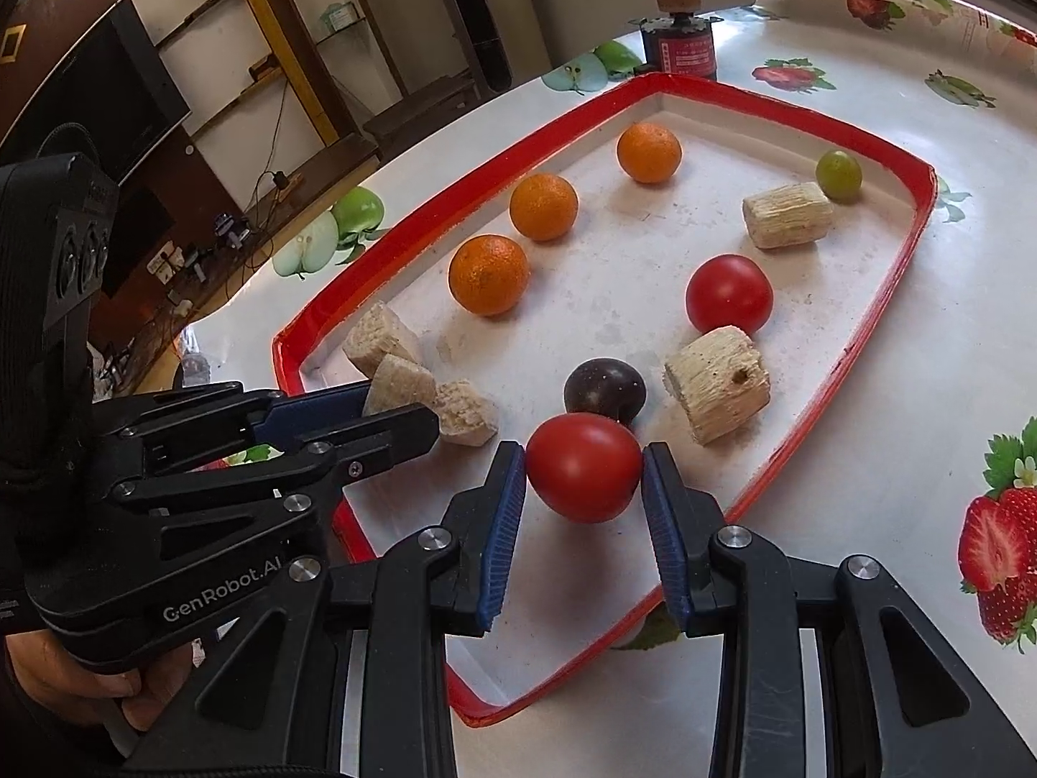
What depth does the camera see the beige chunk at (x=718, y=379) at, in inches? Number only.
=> 4.8
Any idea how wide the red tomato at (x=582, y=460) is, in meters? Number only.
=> 0.032
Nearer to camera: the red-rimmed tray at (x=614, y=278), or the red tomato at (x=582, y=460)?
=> red tomato
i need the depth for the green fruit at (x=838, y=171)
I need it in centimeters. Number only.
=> 18.3
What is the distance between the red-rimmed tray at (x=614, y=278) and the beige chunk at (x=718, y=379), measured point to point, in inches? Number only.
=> 3.5
